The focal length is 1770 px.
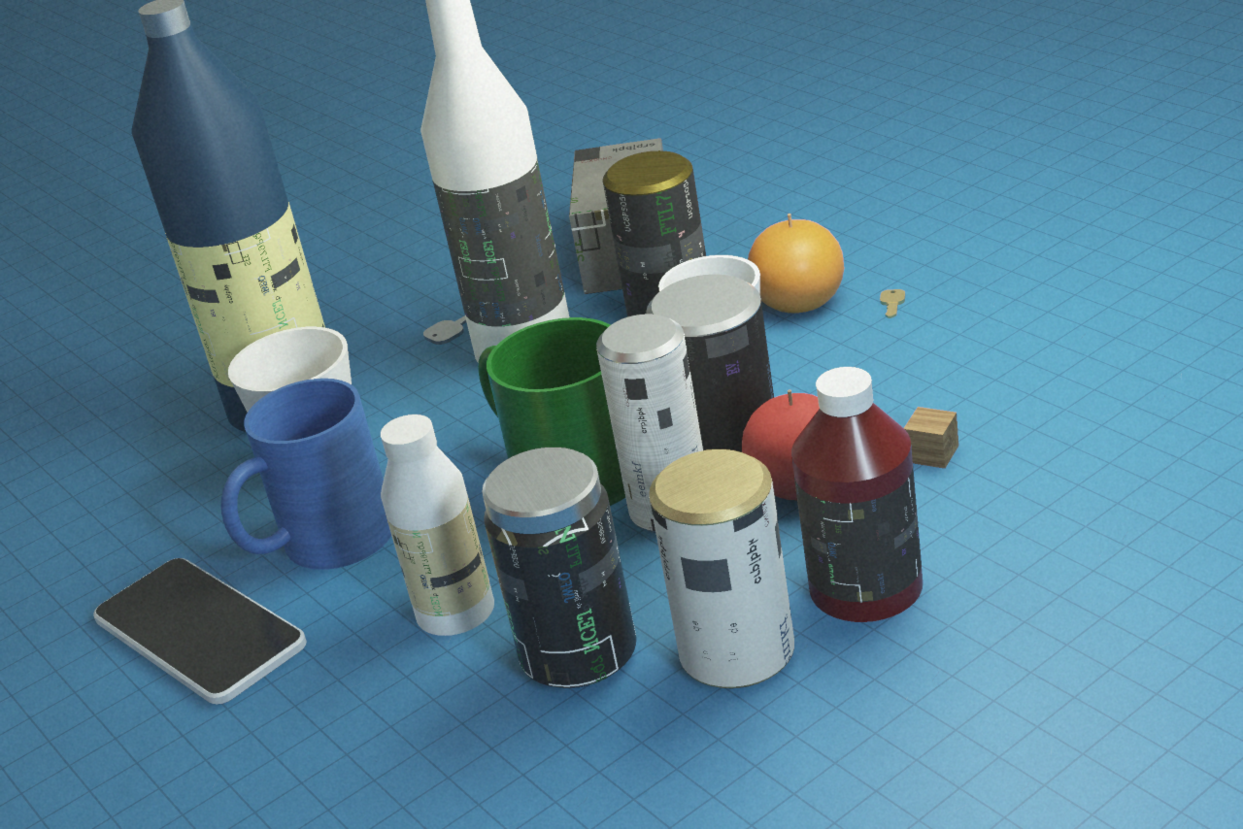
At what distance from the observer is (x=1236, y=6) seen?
5.445 ft

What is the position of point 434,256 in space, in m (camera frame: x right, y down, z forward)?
(-0.157, -0.133, 1.491)

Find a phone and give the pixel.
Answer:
(200, 630)

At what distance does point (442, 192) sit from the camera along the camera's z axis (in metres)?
1.246

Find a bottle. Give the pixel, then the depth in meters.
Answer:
[433, 530], 1.024 meters

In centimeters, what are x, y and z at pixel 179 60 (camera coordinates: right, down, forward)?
(-29.1, -23.3, 116.5)

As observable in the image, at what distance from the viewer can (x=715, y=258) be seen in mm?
1235

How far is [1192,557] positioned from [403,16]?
126.3cm

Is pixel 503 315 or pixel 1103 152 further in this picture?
pixel 1103 152

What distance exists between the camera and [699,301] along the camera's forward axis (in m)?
1.132

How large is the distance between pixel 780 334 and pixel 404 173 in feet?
1.640

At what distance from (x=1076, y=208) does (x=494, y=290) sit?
1.525 feet

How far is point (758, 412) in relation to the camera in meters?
1.109

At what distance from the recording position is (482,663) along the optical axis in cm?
103.9

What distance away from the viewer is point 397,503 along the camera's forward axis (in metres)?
1.018

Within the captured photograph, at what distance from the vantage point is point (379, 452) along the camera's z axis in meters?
1.249

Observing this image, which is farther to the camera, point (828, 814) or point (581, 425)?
point (581, 425)

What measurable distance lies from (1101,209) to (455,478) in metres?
0.615

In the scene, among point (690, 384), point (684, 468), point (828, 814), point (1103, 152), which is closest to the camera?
point (828, 814)
